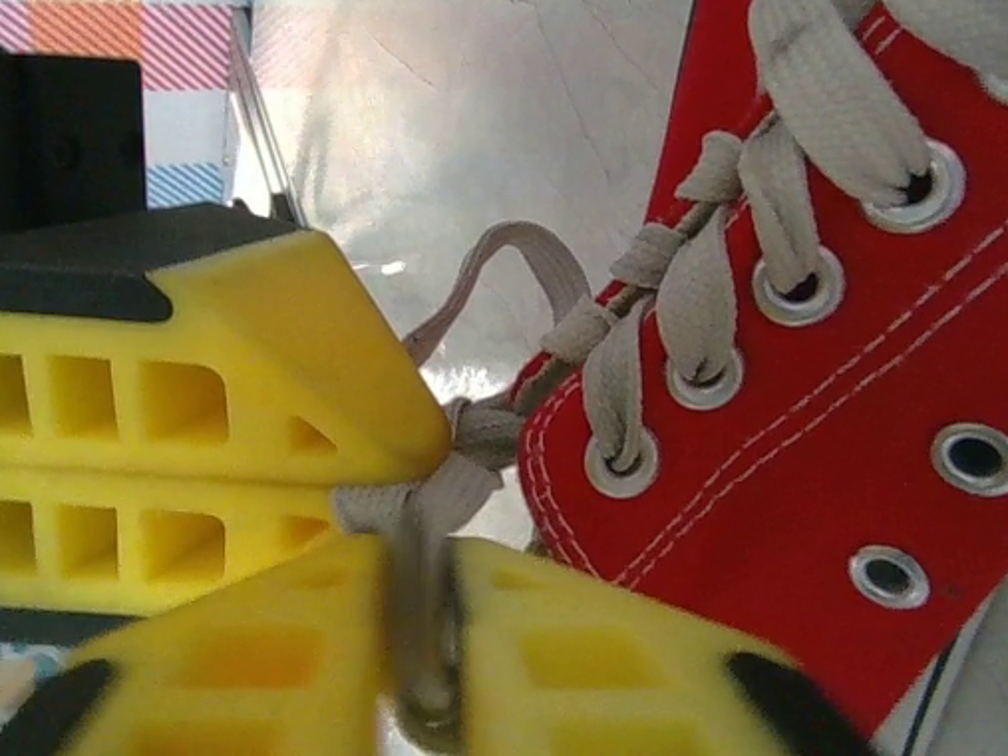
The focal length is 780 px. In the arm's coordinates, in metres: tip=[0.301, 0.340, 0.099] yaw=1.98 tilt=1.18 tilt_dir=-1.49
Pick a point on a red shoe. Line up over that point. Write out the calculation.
Red shoe: pixel (810, 466)
Spot straight below the gripper: (578, 537)
Offset right in the image ≈ 0.016 m
Offset up in the image ≈ 0.013 m
Image right, in the arm's axes = (cos(yaw), sin(yaw)) = (cos(1.98), sin(1.98)) = (-0.398, 0.917)
Image up, in the arm's axes = (-sin(yaw), cos(yaw)) = (-0.917, -0.398)
Move = offset right × image right + offset up × image up = 0.016 × (-0.398, 0.917) + 0.013 × (-0.917, -0.398) = (-0.018, 0.009) m
Target = tip + move = (0.301, 0.340) + (-0.018, 0.009) = (0.283, 0.349) m
Length of the move = √((-0.018)² + 0.009²) = 0.02012 m
Lined up to begin with (within 0.02 m)? 0.02012 ≥ 0.02, so no
